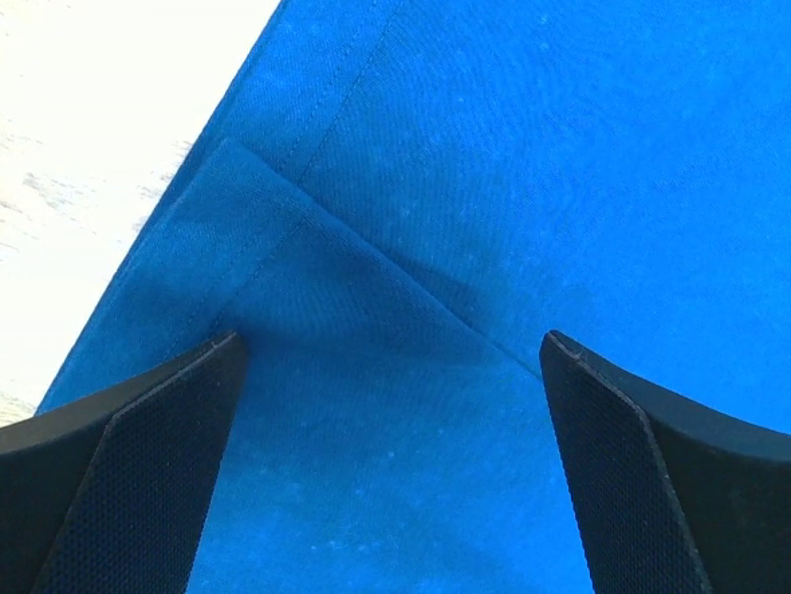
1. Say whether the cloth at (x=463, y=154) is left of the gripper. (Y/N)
N
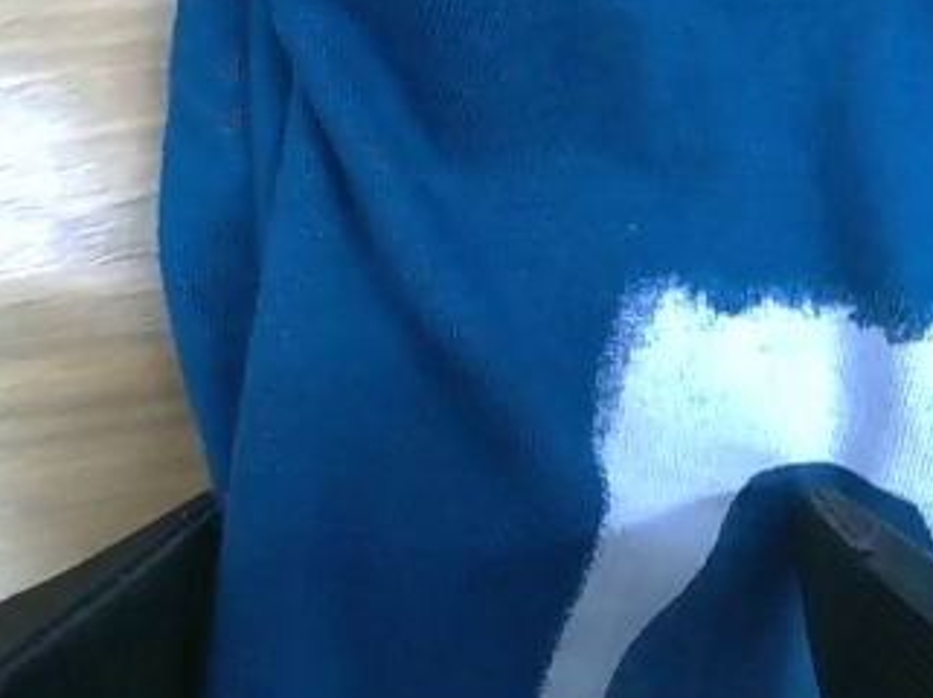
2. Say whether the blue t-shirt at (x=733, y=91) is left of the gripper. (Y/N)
N
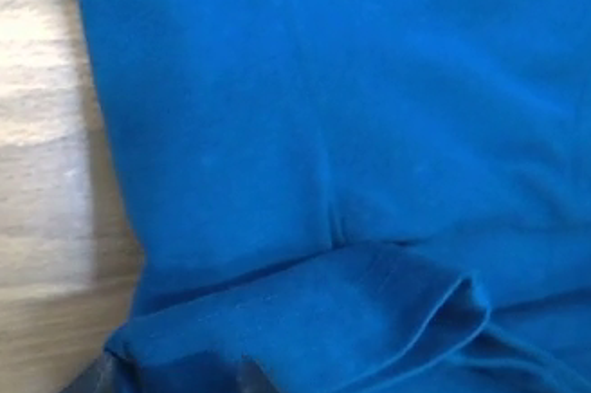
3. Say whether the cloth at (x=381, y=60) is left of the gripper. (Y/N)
N
